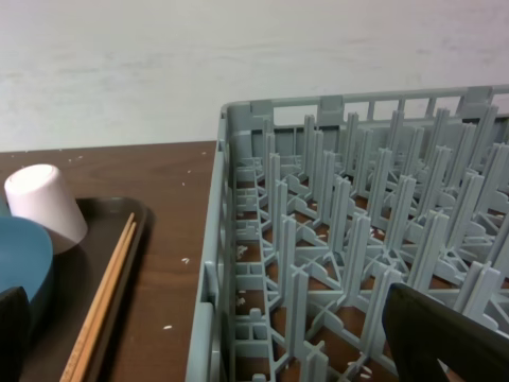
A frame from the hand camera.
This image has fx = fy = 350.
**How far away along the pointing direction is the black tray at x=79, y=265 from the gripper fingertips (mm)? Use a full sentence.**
In the gripper's forward direction, the gap from the tips to the black tray at x=79, y=265 measures 220mm.

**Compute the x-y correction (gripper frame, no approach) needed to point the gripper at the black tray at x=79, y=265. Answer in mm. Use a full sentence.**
The alignment correction needed for the black tray at x=79, y=265 in the gripper's own frame is 137mm to the left and 150mm down.

